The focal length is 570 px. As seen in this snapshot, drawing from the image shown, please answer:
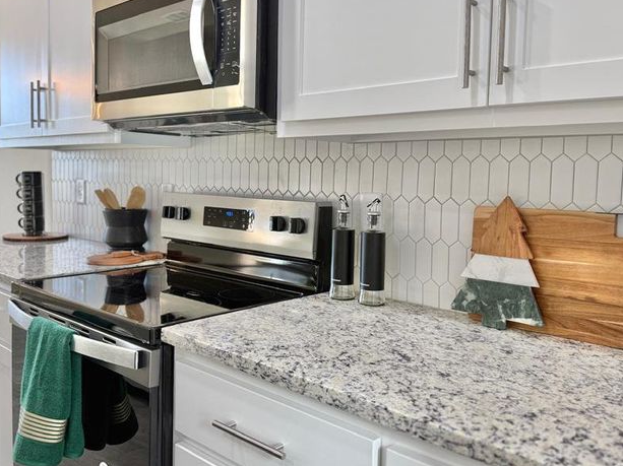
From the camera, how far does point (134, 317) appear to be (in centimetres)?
130

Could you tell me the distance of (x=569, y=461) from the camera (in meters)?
0.70

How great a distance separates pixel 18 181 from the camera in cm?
272

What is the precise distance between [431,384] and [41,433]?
3.30ft

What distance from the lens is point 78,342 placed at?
1.37 metres

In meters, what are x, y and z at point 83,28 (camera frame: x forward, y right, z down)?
(2.06, -0.85, -0.76)

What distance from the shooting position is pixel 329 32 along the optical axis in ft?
4.24

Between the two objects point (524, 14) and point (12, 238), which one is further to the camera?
point (12, 238)

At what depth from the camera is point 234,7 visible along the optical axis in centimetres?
140

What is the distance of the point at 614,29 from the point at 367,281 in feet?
2.59

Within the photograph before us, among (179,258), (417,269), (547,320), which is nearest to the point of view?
(547,320)

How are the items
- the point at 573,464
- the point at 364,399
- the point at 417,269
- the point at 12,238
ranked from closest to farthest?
the point at 573,464 < the point at 364,399 < the point at 417,269 < the point at 12,238

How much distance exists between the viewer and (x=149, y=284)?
5.73ft

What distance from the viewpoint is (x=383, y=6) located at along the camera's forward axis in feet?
3.91

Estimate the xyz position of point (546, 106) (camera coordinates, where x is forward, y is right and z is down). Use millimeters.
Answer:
(1013, 412, -224)

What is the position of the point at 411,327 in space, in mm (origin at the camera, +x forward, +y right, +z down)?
(1288, 221, 210)

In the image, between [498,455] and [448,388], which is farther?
[448,388]

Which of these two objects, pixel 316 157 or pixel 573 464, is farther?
pixel 316 157

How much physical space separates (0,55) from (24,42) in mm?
278

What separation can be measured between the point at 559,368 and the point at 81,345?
1.04 m

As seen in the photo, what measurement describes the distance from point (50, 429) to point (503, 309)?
44.1 inches

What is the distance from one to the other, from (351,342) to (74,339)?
2.31 ft

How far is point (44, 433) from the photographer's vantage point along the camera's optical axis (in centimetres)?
139
